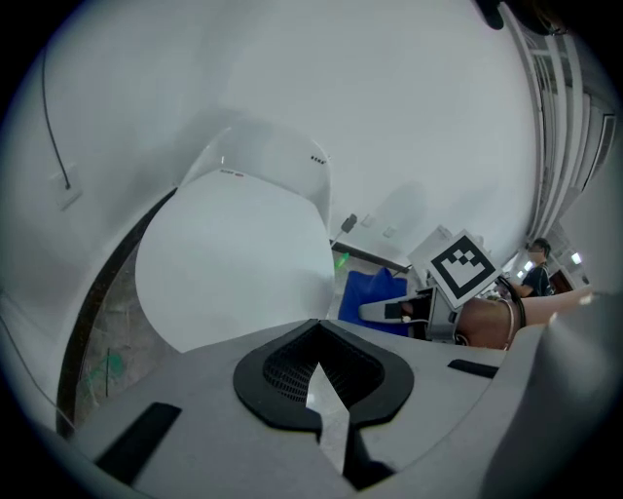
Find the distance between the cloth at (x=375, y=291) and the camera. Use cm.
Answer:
21.3
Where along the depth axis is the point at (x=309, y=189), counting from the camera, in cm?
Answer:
47.6
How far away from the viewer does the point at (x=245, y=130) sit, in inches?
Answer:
12.9
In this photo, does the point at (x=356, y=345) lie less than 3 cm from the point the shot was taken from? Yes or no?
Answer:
no
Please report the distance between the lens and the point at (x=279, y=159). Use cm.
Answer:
41.1
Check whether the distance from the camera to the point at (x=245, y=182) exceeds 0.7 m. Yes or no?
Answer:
no
